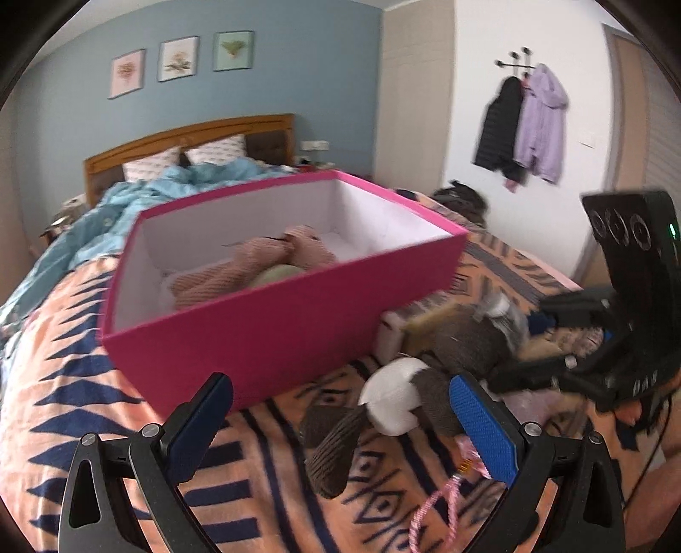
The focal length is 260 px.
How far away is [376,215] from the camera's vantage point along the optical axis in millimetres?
330

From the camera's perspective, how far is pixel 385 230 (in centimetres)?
32.3

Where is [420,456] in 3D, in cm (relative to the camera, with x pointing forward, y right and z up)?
(16.3, 5.8, -11.5)

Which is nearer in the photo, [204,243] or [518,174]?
[204,243]

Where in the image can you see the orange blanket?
[85,340]

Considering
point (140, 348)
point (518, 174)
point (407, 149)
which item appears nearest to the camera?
point (140, 348)

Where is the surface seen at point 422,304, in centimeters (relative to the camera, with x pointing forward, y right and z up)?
(21.9, 6.9, -0.4)

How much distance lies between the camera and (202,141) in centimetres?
152.5

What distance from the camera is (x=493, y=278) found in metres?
0.363

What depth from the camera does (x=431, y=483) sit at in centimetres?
14.4

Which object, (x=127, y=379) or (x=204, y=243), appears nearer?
(x=127, y=379)

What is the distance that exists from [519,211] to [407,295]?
161.3 cm

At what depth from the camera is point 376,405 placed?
13.9 cm

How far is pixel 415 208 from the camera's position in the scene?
0.876ft

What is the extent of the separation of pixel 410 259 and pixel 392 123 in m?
2.412

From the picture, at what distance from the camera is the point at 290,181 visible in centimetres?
34.1

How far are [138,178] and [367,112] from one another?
205.6 centimetres

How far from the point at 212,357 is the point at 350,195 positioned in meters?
0.301
